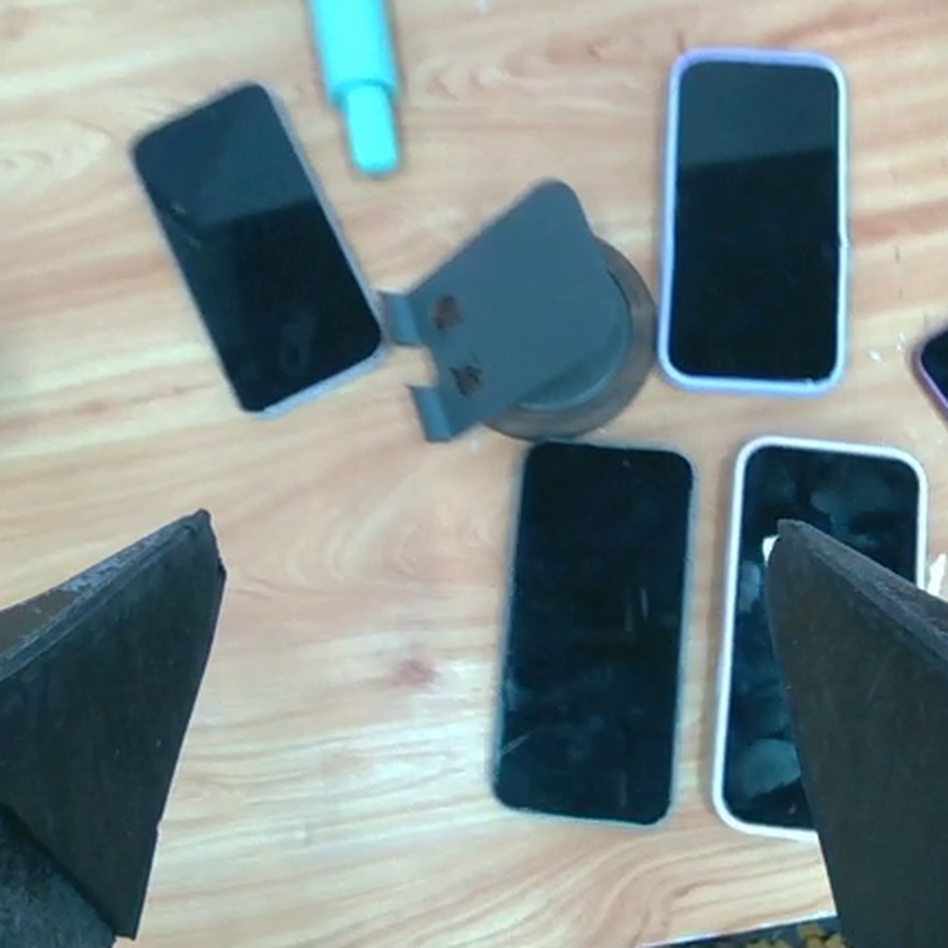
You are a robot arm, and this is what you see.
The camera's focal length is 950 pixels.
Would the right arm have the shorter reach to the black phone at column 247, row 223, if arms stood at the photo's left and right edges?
no

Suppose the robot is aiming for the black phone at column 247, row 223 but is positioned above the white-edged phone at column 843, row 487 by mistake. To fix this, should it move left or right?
left

